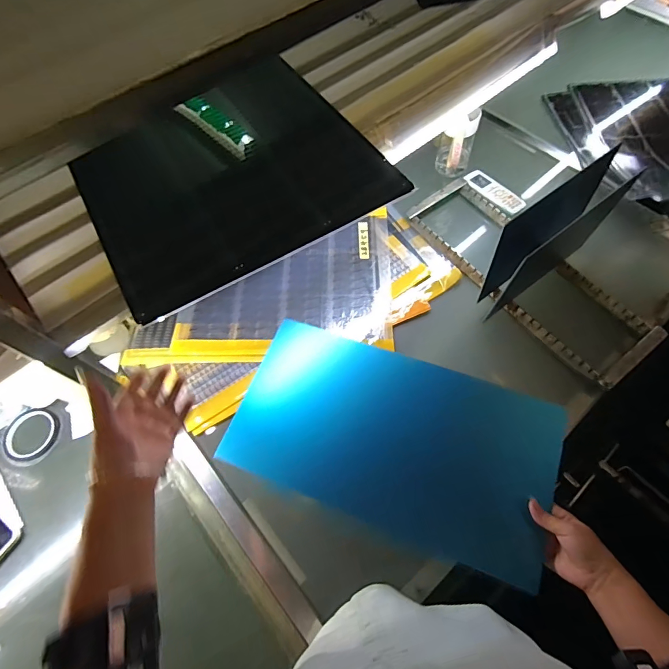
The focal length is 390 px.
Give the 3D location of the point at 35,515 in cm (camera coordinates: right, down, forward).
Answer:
(-51.4, 31.3, 69.6)

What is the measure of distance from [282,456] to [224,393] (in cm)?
16.6

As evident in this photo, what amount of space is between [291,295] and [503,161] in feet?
2.432

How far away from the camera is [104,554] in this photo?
1.144ft

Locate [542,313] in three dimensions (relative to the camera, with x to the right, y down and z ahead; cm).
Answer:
(44.5, -4.6, 81.3)

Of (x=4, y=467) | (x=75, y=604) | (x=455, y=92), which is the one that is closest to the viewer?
(x=75, y=604)

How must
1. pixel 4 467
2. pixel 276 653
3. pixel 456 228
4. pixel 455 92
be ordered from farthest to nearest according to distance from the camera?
1. pixel 456 228
2. pixel 4 467
3. pixel 455 92
4. pixel 276 653

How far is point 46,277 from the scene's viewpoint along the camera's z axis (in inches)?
20.89

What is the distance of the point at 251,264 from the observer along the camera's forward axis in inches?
18.95

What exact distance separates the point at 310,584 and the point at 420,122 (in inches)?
29.59

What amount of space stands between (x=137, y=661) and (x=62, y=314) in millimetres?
375

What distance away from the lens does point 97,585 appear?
33.5cm

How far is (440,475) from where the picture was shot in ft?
2.058

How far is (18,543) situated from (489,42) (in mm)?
1138

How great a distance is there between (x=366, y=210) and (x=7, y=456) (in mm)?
758

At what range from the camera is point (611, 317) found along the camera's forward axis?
74.6 centimetres

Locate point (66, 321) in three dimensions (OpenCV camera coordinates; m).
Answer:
(-0.317, -0.016, 0.479)

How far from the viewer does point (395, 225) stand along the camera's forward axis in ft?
2.927

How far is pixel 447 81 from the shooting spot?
2.065ft

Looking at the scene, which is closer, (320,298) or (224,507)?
(224,507)

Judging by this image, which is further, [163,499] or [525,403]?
[163,499]

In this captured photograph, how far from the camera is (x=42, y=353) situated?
18.36 inches

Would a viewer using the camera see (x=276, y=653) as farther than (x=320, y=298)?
No
